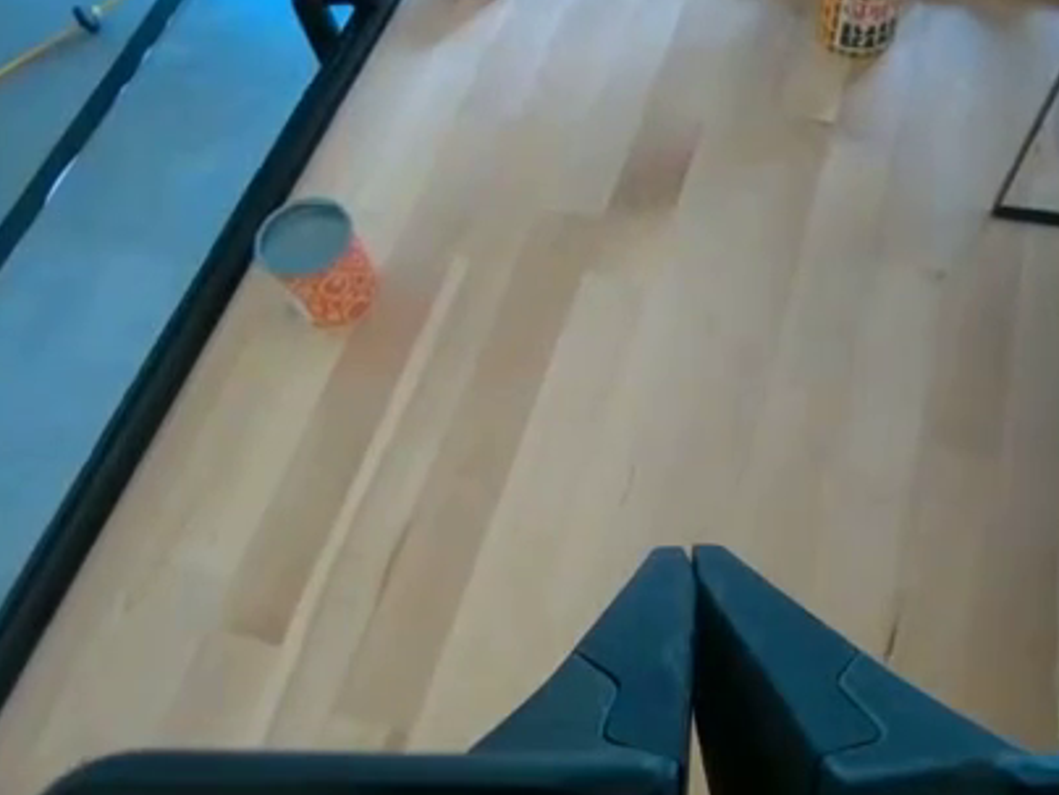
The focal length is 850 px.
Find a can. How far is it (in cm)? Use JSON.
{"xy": [313, 255], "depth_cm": 54.5}
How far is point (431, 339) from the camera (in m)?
0.574
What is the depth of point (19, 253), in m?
1.855
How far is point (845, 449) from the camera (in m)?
0.512
